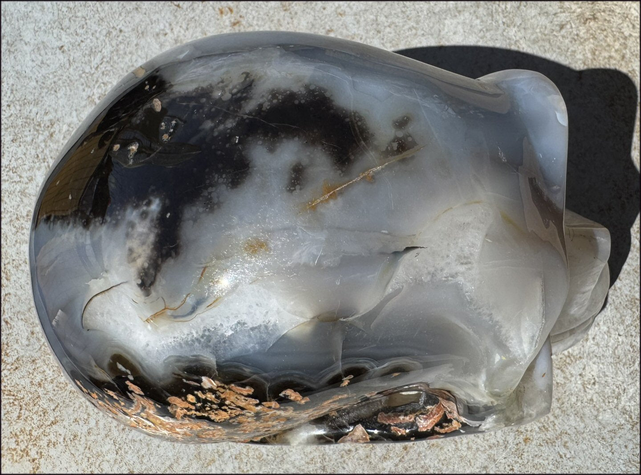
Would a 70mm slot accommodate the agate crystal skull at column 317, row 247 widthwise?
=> No.
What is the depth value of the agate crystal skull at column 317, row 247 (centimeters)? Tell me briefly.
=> From the lens, the agate crystal skull at column 317, row 247 is about 17.4cm away.
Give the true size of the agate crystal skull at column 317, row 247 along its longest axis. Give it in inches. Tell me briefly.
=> End to end, the agate crystal skull at column 317, row 247 spans about 5.0in.
